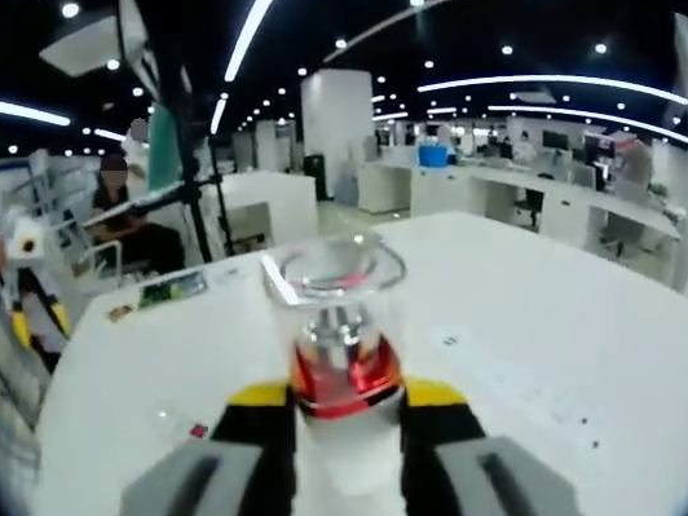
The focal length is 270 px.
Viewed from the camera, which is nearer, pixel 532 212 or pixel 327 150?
pixel 532 212

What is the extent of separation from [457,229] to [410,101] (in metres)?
5.52

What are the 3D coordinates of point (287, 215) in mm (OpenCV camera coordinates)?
(-438, -333, 2064)

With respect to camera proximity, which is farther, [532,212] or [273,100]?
[273,100]

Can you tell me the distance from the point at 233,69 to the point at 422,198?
3.45m

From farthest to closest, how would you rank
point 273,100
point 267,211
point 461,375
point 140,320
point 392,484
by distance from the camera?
1. point 273,100
2. point 267,211
3. point 140,320
4. point 461,375
5. point 392,484

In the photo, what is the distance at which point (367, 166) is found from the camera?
3.50 meters

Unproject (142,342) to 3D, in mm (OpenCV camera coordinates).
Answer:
(-311, 129, 318)

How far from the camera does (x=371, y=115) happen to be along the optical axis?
4413mm

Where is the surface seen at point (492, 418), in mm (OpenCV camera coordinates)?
(139, 151, 193)

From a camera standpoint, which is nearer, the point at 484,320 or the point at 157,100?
the point at 484,320

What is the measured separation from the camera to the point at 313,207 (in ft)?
6.98

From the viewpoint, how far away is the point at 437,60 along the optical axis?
355.7 cm

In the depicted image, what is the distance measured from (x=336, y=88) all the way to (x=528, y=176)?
3.39 meters

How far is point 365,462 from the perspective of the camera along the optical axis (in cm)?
17.4

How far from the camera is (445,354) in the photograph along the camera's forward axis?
0.29 meters

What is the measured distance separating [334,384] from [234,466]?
0.04m

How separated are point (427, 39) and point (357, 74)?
1542mm

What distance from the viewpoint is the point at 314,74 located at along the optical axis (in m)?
3.96

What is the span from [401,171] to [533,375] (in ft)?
12.09

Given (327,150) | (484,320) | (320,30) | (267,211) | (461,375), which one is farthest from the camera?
(327,150)

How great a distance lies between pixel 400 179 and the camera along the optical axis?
11.979 feet

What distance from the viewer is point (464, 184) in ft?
7.44
